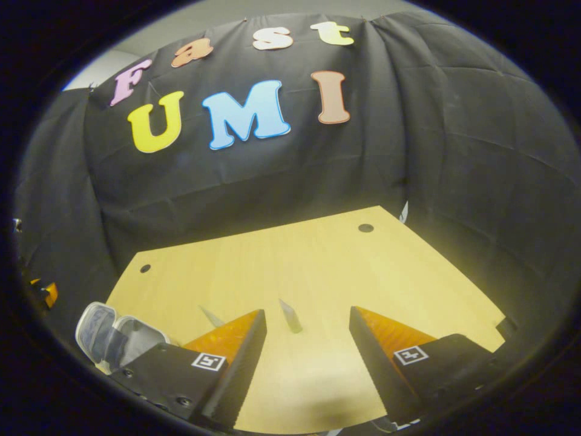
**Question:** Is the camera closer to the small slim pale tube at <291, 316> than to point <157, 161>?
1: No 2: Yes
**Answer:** 2

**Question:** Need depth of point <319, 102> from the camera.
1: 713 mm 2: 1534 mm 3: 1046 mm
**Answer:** 1

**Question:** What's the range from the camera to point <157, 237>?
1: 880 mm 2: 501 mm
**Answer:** 1

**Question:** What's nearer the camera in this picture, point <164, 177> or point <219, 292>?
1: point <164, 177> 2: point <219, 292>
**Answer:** 2

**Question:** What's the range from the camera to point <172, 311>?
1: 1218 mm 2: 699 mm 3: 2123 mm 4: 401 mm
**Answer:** 4

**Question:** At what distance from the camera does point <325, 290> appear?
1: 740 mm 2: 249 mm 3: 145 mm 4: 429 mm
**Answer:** 4

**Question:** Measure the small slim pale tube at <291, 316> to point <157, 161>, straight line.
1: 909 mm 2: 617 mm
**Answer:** 1

